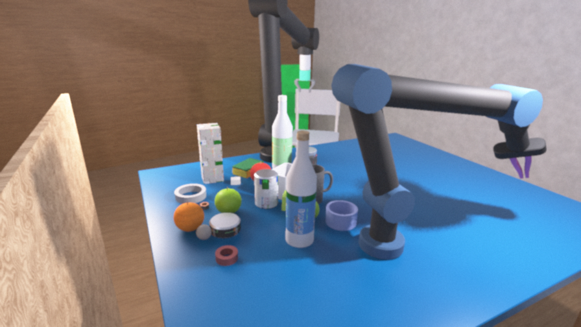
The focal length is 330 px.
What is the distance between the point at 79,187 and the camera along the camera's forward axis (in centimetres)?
102.6

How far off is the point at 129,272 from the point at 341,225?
1590 millimetres

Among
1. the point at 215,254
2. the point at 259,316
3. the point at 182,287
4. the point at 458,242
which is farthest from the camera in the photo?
the point at 458,242

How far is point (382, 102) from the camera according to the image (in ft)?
2.143

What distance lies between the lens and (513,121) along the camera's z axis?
0.777 m

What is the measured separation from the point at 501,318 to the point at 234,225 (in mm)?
641

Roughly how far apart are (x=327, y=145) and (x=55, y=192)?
1.147 m

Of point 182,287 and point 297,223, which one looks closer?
point 182,287

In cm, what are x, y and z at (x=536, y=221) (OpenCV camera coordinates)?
(74.6, 17.6, 99.7)

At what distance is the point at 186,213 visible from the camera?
880 mm

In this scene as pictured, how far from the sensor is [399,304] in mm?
684

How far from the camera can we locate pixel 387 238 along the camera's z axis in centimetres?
81.9

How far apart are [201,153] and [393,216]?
2.257ft

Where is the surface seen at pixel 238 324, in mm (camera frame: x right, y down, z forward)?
(-100, 309, 631)

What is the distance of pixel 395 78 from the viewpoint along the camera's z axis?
26.64 inches

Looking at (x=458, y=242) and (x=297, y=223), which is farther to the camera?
(x=458, y=242)

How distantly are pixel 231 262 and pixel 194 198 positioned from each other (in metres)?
0.342

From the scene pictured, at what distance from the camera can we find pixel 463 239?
2.972 ft

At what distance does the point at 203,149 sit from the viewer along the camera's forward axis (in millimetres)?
1150

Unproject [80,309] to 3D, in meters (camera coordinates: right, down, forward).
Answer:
(-0.496, 0.343, 0.775)

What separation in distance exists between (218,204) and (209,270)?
0.790ft

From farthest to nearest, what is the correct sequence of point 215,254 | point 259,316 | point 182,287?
point 215,254 > point 182,287 > point 259,316

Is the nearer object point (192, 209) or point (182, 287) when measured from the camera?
point (182, 287)
